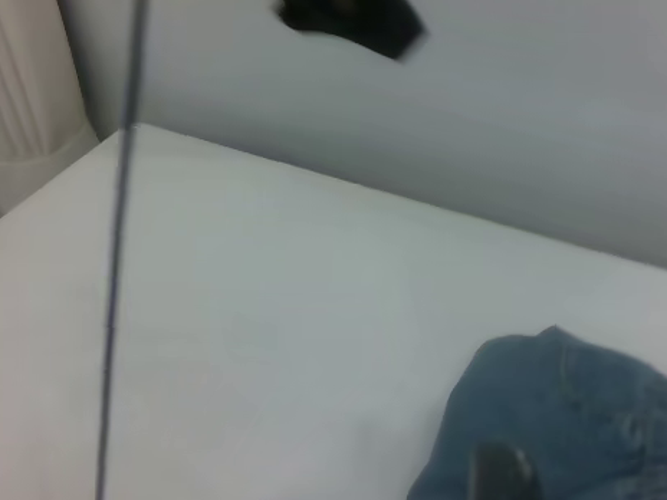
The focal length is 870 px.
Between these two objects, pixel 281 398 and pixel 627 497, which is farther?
pixel 281 398

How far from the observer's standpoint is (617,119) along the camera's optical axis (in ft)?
2.86

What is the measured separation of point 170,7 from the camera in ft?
3.60

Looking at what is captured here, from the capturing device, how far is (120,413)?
80.0 cm

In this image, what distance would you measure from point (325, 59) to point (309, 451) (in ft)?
1.57

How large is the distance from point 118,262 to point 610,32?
554mm

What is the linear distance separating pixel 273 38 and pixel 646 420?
2.034 feet

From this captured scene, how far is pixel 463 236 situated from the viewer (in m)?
0.94

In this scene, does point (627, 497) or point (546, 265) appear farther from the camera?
point (546, 265)

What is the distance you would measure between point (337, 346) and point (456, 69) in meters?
0.33

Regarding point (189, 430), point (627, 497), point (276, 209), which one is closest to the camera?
point (627, 497)

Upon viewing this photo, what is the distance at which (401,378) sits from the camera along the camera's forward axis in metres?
0.80

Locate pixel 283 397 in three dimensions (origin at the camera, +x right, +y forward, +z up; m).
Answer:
(-0.045, 0.799, -0.135)

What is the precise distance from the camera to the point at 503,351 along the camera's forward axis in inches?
29.82

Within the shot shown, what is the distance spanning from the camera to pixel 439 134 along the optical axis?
1003 millimetres

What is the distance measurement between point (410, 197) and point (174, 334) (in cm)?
36.8

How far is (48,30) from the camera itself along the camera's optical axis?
1152 millimetres

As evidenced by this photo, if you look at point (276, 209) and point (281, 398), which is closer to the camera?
point (281, 398)

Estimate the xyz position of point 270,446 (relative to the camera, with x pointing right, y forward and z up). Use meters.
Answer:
(-0.054, 0.758, -0.170)

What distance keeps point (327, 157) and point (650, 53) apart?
0.44 m

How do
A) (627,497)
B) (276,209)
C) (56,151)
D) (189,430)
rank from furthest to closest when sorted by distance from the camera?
(56,151), (276,209), (189,430), (627,497)

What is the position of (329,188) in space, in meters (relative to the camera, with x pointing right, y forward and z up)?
(-0.004, 1.029, 0.072)

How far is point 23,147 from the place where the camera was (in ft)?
4.03
